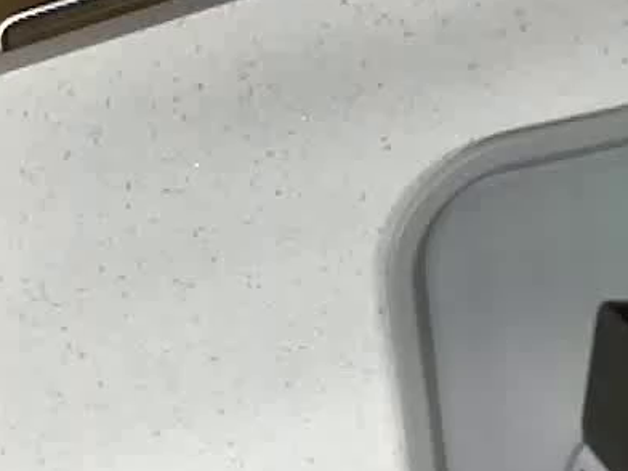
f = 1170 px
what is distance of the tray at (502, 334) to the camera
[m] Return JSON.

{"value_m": 0.551}

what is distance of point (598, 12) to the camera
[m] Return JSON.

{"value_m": 0.506}

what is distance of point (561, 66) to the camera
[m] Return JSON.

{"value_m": 0.512}

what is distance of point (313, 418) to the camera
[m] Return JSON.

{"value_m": 0.548}

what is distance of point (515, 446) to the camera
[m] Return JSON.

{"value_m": 0.577}

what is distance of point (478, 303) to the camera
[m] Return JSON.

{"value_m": 0.542}

